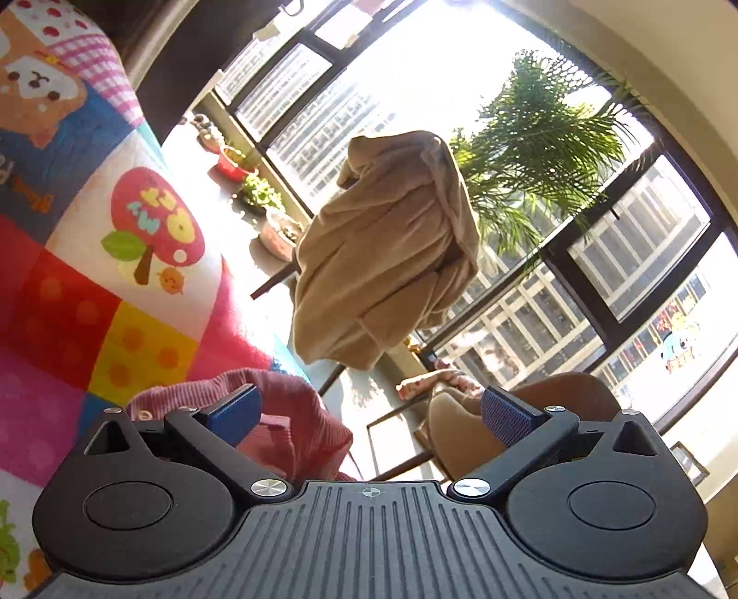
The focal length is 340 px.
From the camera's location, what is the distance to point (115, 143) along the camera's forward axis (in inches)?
10.24

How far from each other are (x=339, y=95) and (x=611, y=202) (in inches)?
77.72

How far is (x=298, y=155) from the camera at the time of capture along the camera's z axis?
2438 millimetres

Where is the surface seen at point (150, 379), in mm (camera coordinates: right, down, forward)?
(-204, 70, 271)

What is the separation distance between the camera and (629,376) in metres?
1.533

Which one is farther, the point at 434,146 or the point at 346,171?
the point at 346,171

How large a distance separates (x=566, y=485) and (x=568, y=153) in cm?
181.9

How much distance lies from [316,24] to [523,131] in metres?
2.086

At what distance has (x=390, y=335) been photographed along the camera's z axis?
97.0 cm

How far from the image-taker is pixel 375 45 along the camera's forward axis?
2.048 meters

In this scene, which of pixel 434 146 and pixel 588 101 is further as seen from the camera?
pixel 588 101

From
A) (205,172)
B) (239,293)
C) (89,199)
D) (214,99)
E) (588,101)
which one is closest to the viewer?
(89,199)

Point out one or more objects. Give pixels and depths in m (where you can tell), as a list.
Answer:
- palm plant (544, 138): 1.408 m
- pink garment (295, 415)

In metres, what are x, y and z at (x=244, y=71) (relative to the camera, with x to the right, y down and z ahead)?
(-1.165, -2.190, 2.547)

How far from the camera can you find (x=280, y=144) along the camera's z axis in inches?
97.24

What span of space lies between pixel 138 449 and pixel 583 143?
1875 millimetres

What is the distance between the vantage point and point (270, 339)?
41.1cm

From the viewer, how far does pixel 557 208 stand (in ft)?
5.196
